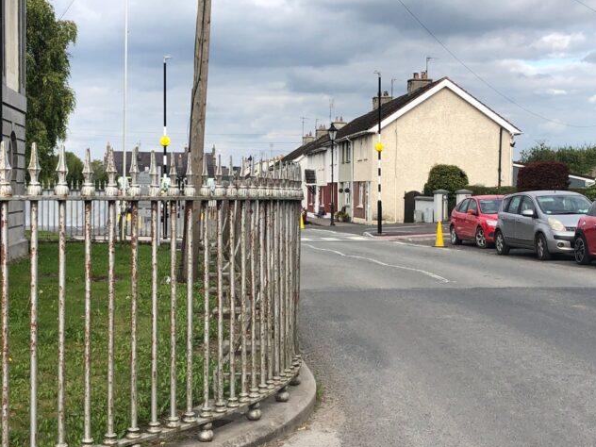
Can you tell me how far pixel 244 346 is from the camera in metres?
5.25

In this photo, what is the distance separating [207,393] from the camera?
4.87m

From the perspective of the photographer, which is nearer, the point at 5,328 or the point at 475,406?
the point at 5,328

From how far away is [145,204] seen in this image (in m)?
4.88

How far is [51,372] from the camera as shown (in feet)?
21.5

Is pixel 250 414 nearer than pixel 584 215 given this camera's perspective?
Yes

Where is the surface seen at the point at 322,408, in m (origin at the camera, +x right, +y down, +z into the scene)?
(0.19, 1.40, 6.01)

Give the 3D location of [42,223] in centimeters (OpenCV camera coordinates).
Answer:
(-572, -1, 1791)

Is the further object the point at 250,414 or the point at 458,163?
the point at 458,163

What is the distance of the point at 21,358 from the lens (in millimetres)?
7017

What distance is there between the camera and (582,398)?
6343 mm

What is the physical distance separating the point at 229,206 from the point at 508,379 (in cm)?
323

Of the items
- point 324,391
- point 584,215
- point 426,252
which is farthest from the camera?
point 426,252

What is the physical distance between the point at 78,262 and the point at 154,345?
12.0 meters

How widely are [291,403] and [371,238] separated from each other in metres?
27.0

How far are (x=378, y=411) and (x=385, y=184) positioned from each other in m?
42.0

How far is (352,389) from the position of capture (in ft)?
21.8

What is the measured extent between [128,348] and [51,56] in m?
36.3

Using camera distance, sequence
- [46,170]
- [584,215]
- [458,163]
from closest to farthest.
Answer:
[584,215] → [46,170] → [458,163]

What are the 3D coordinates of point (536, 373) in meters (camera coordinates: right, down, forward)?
(2.14, 1.35, 7.18)

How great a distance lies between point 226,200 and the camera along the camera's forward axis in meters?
5.07

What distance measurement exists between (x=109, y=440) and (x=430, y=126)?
44.4 meters

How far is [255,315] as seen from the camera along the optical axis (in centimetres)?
552
